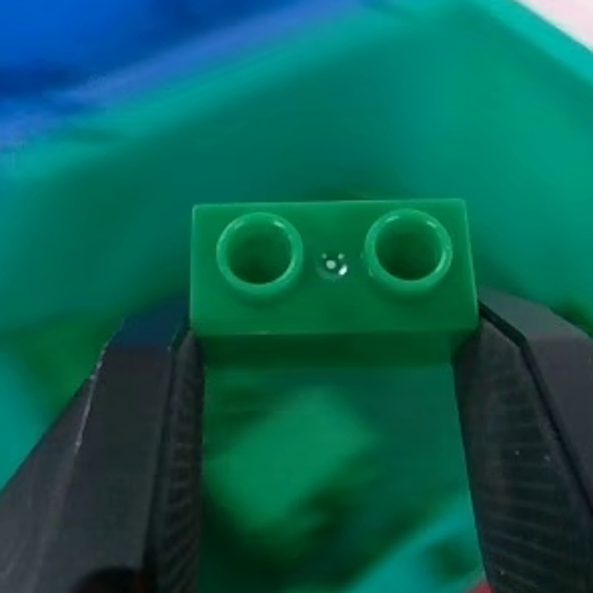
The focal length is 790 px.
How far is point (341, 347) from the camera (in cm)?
9.0
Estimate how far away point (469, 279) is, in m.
0.087
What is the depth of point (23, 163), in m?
0.161
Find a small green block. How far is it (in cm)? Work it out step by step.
Location: (349, 281)
Edges: (191, 281), (473, 281)
Size in the image = 473 - 191 = 282 px
True size ~ 3.1 cm
Depth = focal length * true size / size in the image = 790 * 3.1 / 282 = 8.7 cm
